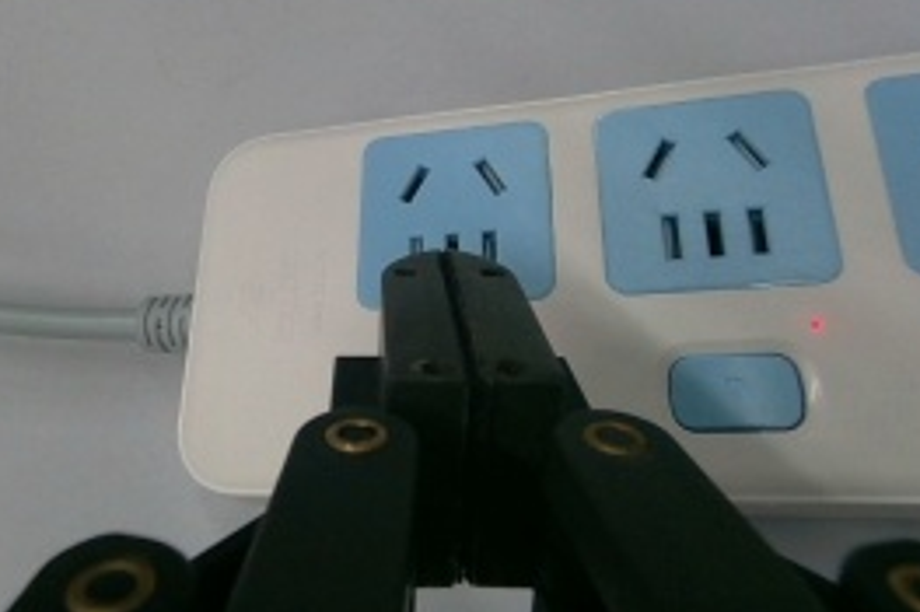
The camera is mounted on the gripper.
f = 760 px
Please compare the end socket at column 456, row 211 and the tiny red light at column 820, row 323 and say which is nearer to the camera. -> The tiny red light is in front.
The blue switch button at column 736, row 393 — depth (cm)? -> The blue switch button at column 736, row 393 sits about 11.0cm away.
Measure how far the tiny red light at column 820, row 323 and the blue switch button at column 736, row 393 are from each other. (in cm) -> Roughly 1.6cm.
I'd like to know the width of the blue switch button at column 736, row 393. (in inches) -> Best guess: 0.4in.
